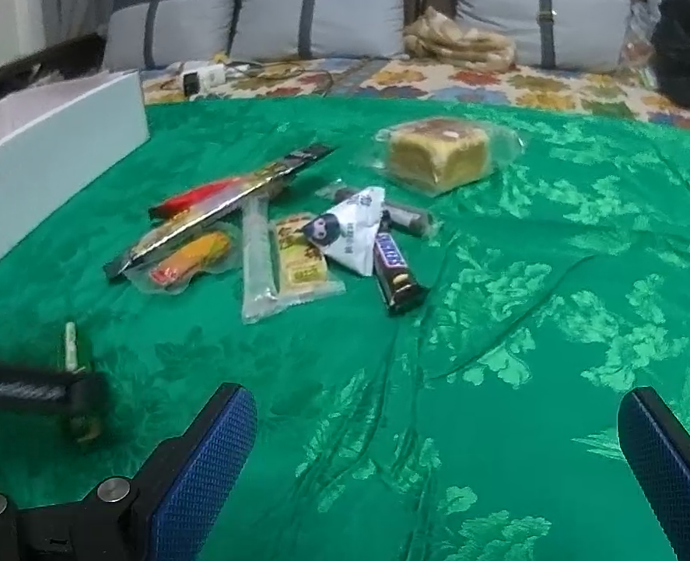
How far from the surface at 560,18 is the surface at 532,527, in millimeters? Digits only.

1353

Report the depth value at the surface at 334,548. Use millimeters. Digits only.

176

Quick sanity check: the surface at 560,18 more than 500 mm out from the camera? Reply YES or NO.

YES

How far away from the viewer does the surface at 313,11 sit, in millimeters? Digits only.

1264

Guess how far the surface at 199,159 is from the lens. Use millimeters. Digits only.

529

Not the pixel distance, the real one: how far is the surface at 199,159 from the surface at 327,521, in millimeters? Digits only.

446

